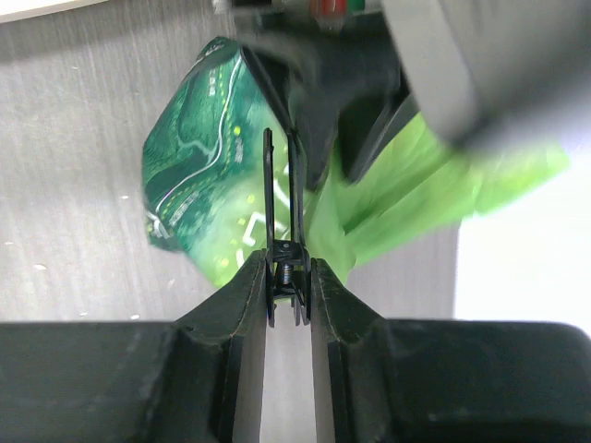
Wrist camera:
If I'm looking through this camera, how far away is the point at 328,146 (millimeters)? 146
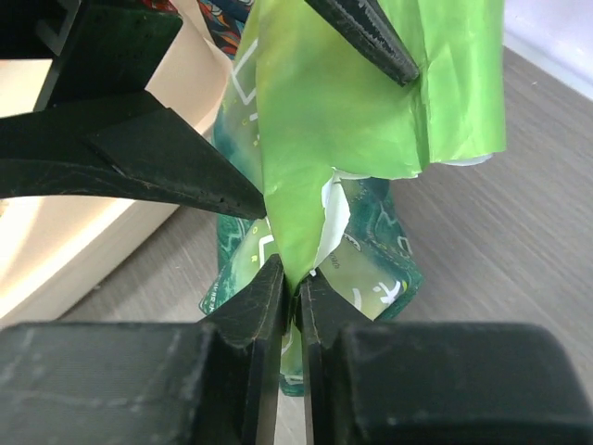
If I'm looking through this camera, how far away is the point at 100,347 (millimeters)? 32
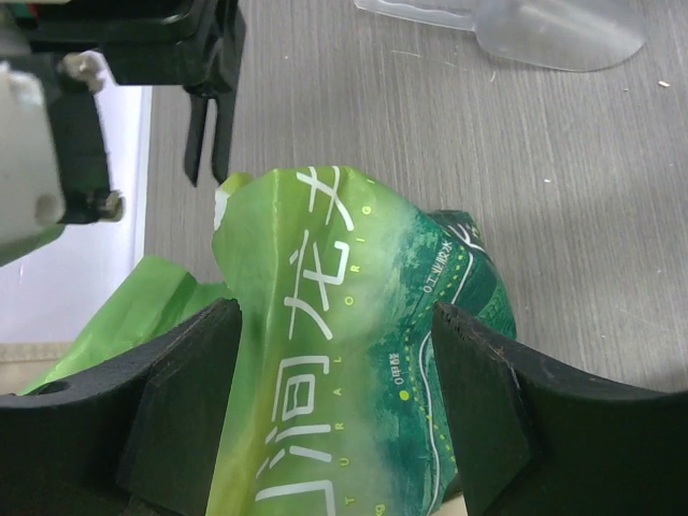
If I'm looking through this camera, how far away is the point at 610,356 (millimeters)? 270
